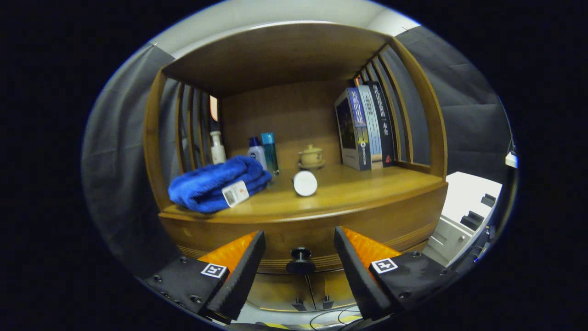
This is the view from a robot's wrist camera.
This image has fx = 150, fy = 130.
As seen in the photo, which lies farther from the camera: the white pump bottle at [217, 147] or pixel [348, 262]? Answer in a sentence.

When the white pump bottle at [217, 147] and pixel [348, 262] are compared by camera distance, the farther is the white pump bottle at [217, 147].

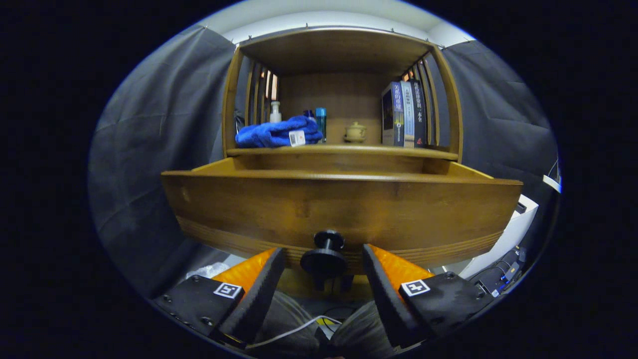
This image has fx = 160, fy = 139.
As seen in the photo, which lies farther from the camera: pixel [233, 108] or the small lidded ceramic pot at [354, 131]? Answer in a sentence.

When pixel [233, 108] and the small lidded ceramic pot at [354, 131] are compared by camera distance, the farther is the small lidded ceramic pot at [354, 131].

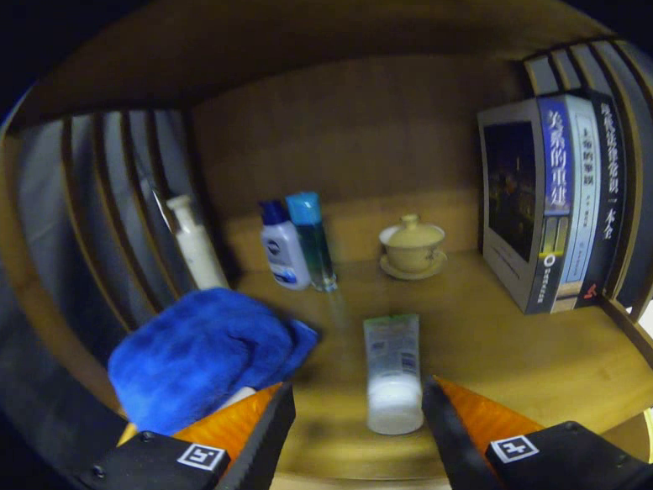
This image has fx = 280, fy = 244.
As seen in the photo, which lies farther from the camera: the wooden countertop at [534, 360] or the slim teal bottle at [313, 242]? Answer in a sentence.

When the wooden countertop at [534, 360] and the slim teal bottle at [313, 242] are compared by camera distance, the farther is the slim teal bottle.

